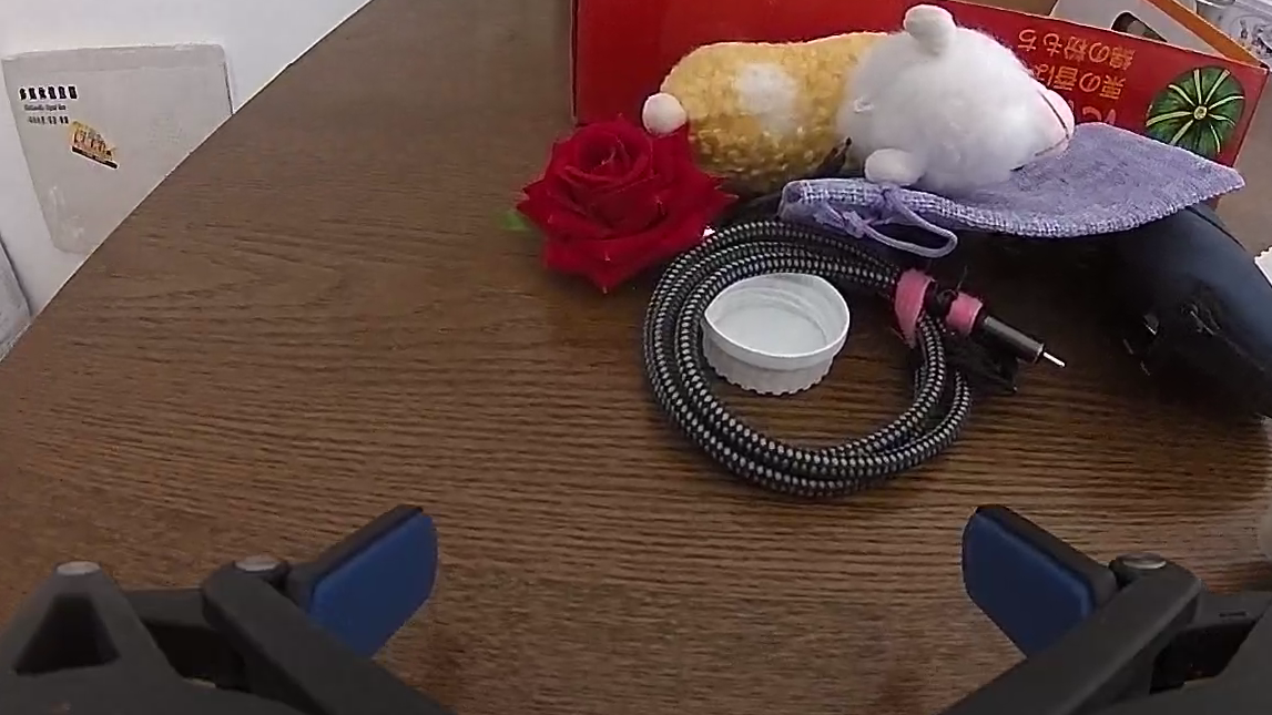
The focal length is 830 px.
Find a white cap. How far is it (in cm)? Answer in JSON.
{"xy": [776, 332], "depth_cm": 22.3}
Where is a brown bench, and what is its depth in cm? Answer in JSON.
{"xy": [264, 254], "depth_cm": 25.5}
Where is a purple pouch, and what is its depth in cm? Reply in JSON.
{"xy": [1040, 187], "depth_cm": 23.4}
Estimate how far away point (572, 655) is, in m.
0.160
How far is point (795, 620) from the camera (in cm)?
17.1
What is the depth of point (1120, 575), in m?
0.097
